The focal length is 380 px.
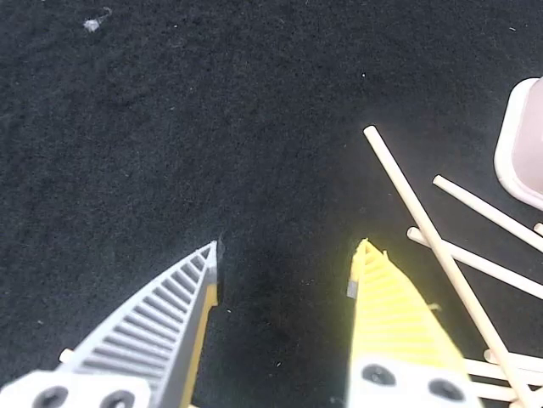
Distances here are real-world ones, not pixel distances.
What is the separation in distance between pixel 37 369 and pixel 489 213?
204 millimetres

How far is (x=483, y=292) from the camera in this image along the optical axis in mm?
175

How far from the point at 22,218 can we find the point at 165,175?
5.9 centimetres

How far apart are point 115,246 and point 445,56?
0.194 meters

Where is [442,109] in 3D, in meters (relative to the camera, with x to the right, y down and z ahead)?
(0.093, -0.046, 0.201)

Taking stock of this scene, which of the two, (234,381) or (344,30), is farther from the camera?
(344,30)

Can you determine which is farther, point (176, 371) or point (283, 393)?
point (283, 393)

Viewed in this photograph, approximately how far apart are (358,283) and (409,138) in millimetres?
104

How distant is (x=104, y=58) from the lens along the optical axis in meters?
0.183

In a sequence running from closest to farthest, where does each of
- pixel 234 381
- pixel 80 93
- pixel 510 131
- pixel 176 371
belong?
pixel 176 371 → pixel 234 381 → pixel 80 93 → pixel 510 131

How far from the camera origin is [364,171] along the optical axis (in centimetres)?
18.4

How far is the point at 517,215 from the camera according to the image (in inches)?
7.42

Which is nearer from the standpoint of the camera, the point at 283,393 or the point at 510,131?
the point at 283,393

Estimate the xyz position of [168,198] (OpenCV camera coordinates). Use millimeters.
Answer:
(-41, 0, 168)

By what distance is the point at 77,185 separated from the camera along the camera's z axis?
0.539 feet

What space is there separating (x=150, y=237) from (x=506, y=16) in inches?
9.28

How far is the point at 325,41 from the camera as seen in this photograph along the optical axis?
20.3 cm

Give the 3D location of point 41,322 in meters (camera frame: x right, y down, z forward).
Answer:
(-0.084, 0.047, 0.147)

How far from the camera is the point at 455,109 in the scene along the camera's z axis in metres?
0.202

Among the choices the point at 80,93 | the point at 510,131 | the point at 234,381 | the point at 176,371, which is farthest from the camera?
the point at 510,131

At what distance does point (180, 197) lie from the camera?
0.553ft

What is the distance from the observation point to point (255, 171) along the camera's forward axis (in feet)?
0.580

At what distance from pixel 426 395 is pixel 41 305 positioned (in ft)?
0.455
